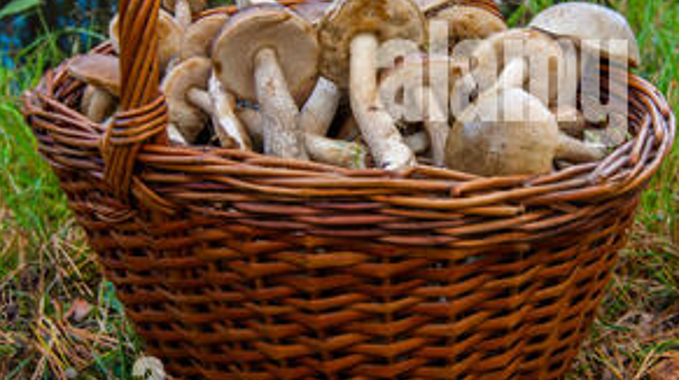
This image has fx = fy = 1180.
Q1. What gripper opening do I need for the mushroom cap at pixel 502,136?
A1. 2.6 in.

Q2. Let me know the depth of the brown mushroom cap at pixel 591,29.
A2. 32.3 in.

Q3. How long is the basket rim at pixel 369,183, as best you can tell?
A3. 13.1 in.

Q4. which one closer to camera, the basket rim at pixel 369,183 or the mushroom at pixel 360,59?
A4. The basket rim.

